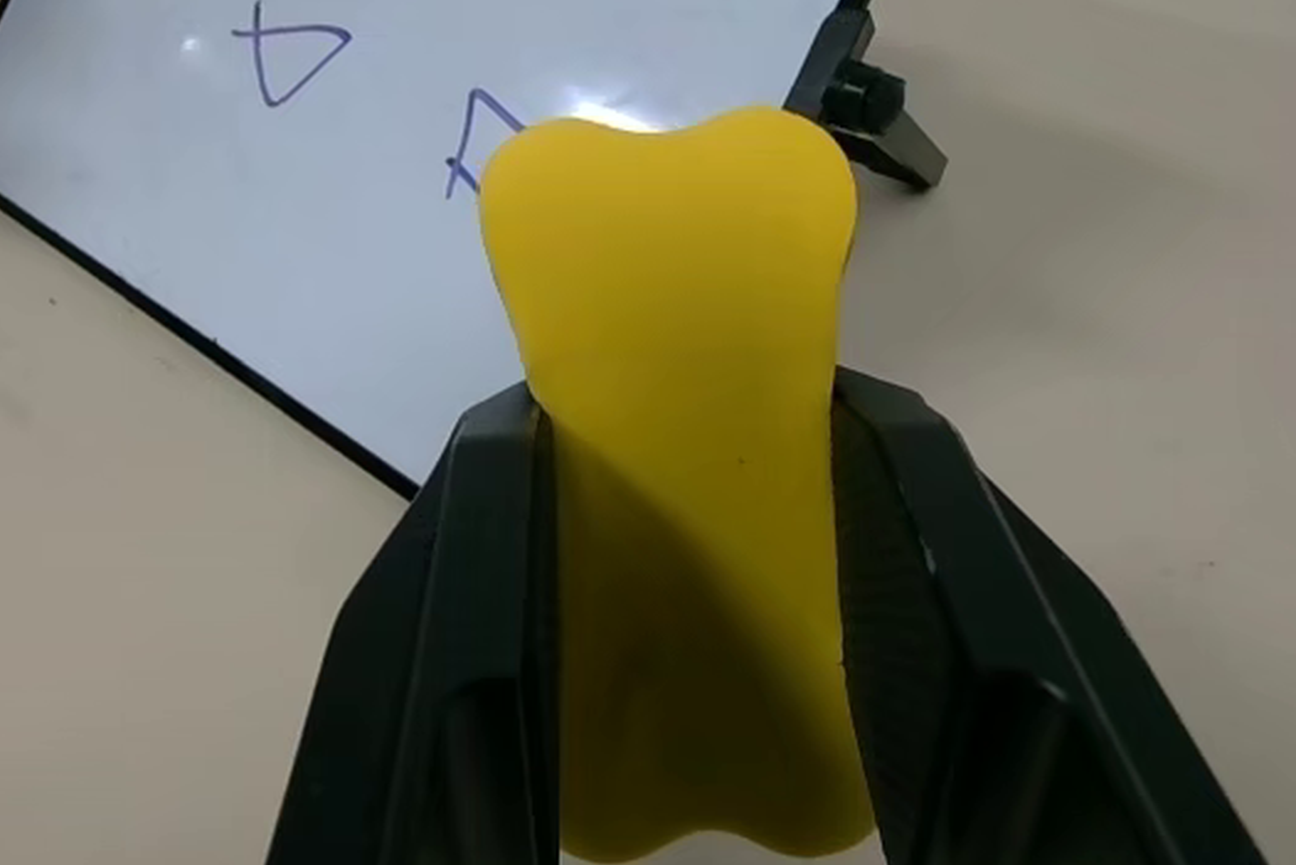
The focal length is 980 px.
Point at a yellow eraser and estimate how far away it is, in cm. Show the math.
Location: (678, 444)
Edge pixels: (666, 131), (686, 833)
Apparent span = √((686 - 666)² + (833 - 131)²) = 702 px
Physical span ≈ 6.5 cm
Depth = focal length · physical span / apparent span = 980 · 6.5 / 702 = 9.1 cm
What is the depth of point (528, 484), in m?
0.076
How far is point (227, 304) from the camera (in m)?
0.266
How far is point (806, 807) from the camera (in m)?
0.088
